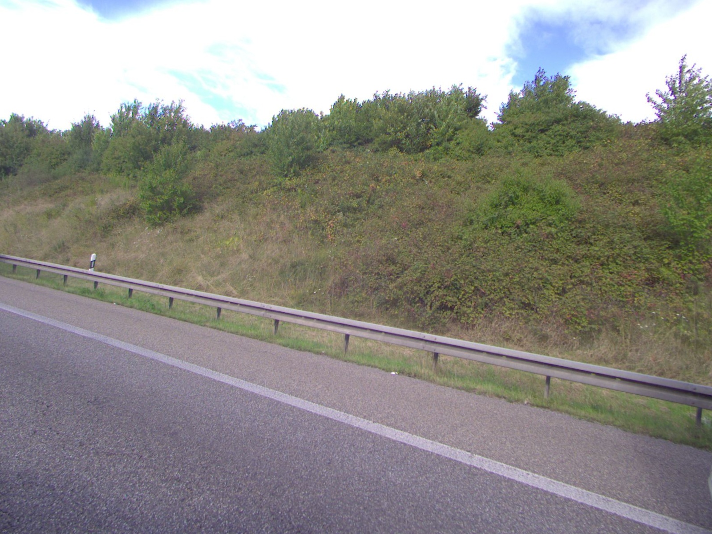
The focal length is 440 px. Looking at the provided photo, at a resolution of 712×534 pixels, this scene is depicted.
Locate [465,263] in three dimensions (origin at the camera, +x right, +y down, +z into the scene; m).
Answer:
(2.99, -0.09, 12.08)

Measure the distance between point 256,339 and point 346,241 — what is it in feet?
29.1

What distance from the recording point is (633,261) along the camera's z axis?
11694mm

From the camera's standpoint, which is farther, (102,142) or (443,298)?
(102,142)

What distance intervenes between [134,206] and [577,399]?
26101mm

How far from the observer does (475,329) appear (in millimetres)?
11722

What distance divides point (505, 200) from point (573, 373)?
26.2 ft

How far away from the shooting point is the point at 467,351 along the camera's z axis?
781 centimetres

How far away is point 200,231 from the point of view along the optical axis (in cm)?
2263

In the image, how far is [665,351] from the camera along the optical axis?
9985 millimetres

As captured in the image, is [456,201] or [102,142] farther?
[102,142]

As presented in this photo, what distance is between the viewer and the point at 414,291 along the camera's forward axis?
1263 cm

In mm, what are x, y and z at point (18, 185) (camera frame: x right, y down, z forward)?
(-31434, -7271, 40271)

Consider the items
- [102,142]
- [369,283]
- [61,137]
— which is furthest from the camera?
[61,137]

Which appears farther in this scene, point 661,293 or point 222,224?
point 222,224

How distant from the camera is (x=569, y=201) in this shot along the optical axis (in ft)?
43.4

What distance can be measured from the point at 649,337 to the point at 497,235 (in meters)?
4.94

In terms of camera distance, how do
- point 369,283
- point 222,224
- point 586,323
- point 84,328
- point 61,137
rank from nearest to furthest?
point 84,328, point 586,323, point 369,283, point 222,224, point 61,137

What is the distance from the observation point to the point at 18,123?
5278 cm

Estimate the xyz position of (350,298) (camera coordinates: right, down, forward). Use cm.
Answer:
(-17, 95, 1353)

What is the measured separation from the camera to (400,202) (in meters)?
19.4

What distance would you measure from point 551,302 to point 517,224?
3176 mm

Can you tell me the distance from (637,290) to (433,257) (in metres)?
5.28
